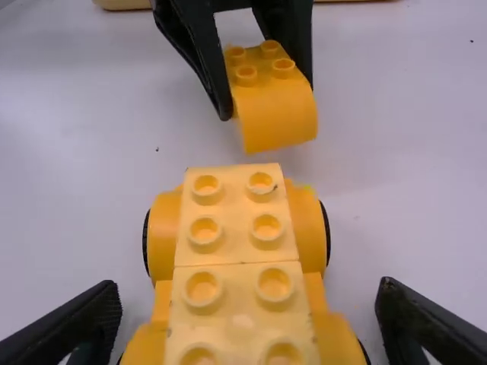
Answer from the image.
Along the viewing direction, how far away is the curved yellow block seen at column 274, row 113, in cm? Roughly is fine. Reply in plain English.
From where the picture was taken, the curved yellow block seen at column 274, row 113 is about 12 cm away.
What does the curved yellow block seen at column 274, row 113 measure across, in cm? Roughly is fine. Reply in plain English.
The physical width of the curved yellow block seen at column 274, row 113 comes out to 3 cm.
